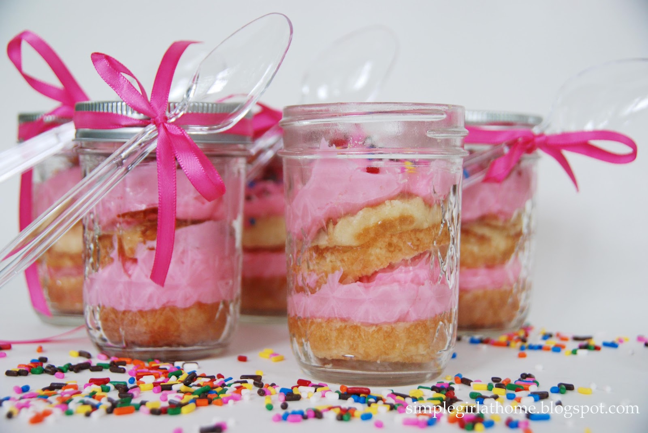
[request] The clear glass jar at pixel (x=373, y=239) — depth, in centimeters? Reply in plain English.
[reply] The distance between the lens and the clear glass jar at pixel (x=373, y=239) is 35.3cm.
[request] How far does the clear plastic spoon at pixel (x=337, y=81) lie from the point of view of this shot, in centimeters? Reply in plain English.
[reply] The estimated depth of the clear plastic spoon at pixel (x=337, y=81) from the camera is 50.2cm.
[request] depth from camera for the silver metal jar lid at pixel (x=137, y=115)
(in centimeters) Reply in plain English.
[reply] The distance between the lens and the silver metal jar lid at pixel (x=137, y=115) is 38.0cm.
[request] How much is the distance from the clear glass jar at pixel (x=373, y=239) to the silver metal jar lid at pixel (x=137, y=115), in centimeters? Reply in plain English.
[reply] The 3D distance between the clear glass jar at pixel (x=373, y=239) and the silver metal jar lid at pixel (x=137, y=115) comes to 10.2cm.
[request] I'd like to know which is nearer the camera: the spot at pixel (x=362, y=199) or the spot at pixel (x=630, y=69). Reply in plain English.
[reply] Of the spot at pixel (x=362, y=199) and the spot at pixel (x=630, y=69), the shallower in depth is the spot at pixel (x=362, y=199).
[request] At what distance from the camera does the spot at pixel (x=11, y=158) appear, in centimeters? Reply in plain English.
[reply] From the lens, the spot at pixel (x=11, y=158) is about 41.9cm away.
[request] What depth would a depth sensor at the camera report for the spot at pixel (x=338, y=346), in centimeters? Reply in plain English.
[reply] The spot at pixel (x=338, y=346) sits 36.0cm from the camera.
[request] Measure the spot at pixel (x=362, y=199) to the clear plastic spoon at pixel (x=337, y=81), straight line. (in centimeters) Reply in plain English.
[reply] Measured in 3D, the distance from the spot at pixel (x=362, y=199) to the clear plastic spoon at pixel (x=337, y=81) is 16.1cm.
